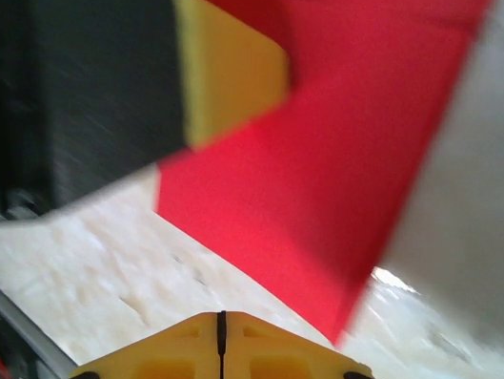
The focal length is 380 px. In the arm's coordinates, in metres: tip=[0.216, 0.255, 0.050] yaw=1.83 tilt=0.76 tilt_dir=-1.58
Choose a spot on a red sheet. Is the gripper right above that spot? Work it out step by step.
Red sheet: pixel (295, 198)
Spot straight below the gripper: (307, 274)
Offset right in the image ≈ -0.006 m
Offset up in the image ≈ 0.025 m
Image right, in the arm's axes = (cos(yaw), sin(yaw)) = (cos(1.83), sin(1.83)) = (-0.256, 0.967)
Image up, in the arm's axes = (-sin(yaw), cos(yaw)) = (-0.967, -0.256)
Move = offset right · image right + offset up · image up = -0.006 · (-0.256, 0.967) + 0.025 · (-0.967, -0.256) = (-0.023, -0.012) m
Goal = tip + move = (0.216, 0.255) + (-0.023, -0.012) = (0.193, 0.243) m
Length of the move = √((-0.023)² + (-0.012)²) = 0.026 m
Lined up (within 0.02 m)? 0.026 ≥ 0.02, so no
